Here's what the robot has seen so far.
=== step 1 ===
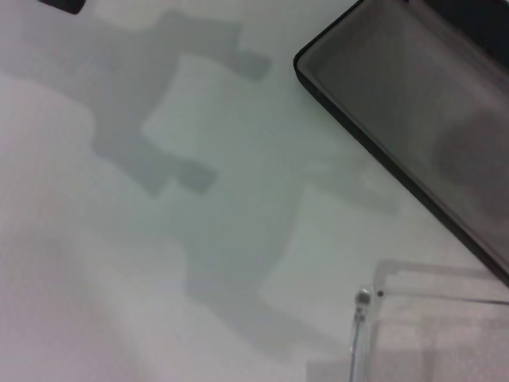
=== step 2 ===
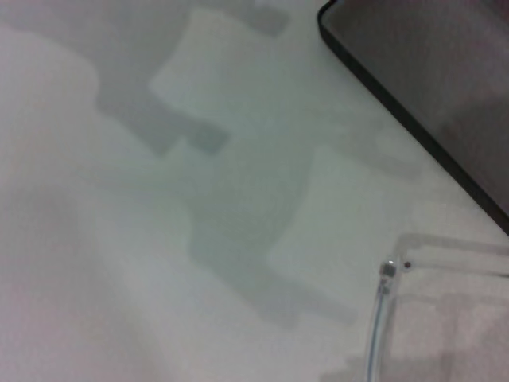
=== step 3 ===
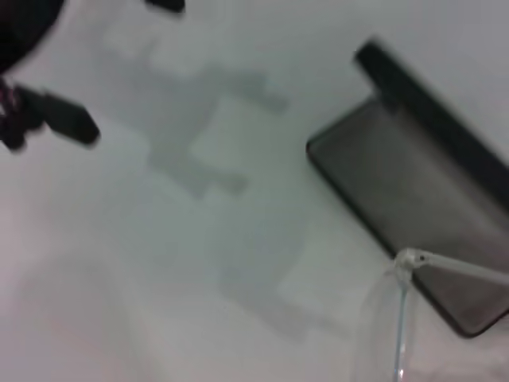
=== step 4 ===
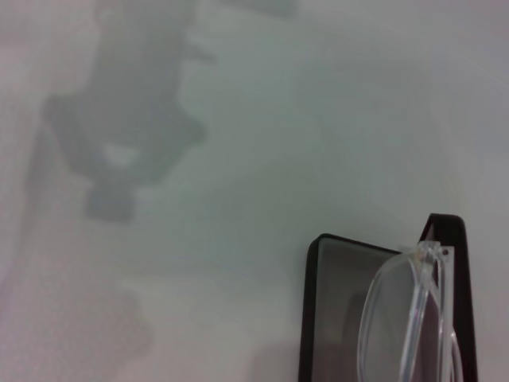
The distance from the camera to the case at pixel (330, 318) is 29 cm.
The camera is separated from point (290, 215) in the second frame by 24 cm.
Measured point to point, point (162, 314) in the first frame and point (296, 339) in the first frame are 7 cm apart.
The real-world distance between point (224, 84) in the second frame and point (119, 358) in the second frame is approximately 15 cm.
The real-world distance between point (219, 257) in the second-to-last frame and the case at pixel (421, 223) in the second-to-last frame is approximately 13 cm.
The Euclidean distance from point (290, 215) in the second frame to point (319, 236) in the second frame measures 2 cm.
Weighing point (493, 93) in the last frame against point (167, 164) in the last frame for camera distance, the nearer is point (167, 164) in the last frame.
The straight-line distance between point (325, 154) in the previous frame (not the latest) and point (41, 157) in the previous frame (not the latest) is 22 cm.
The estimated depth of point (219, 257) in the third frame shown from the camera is 33 cm.
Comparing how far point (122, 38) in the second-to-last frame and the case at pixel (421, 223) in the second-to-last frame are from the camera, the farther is point (122, 38) in the second-to-last frame.
